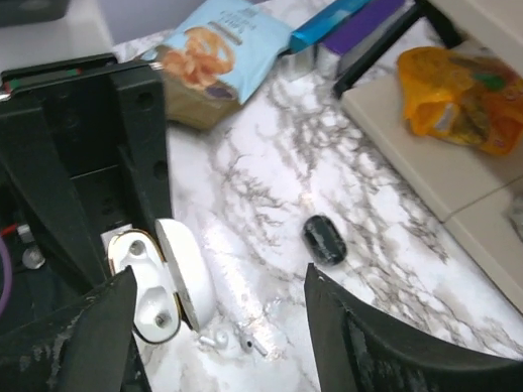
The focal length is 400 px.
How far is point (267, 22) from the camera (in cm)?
62.4
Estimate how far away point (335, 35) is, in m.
0.601
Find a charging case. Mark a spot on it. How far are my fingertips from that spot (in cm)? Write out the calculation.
Where the fingertips would meet: pixel (219, 279), depth ≈ 14.9 cm
Charging case: pixel (169, 269), depth ≈ 18.5 cm
Forward = object depth - fingertip depth = 18.5 - 14.9 = 3.6 cm
Right of the fingertips ≈ -2.5 cm
Down from the fingertips ≈ 0.0 cm
Distance = √(forward² + right² + down²) = √(3.6² + (-2.5)² + 0.0²) = 4.4 cm
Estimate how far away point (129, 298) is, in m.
0.139
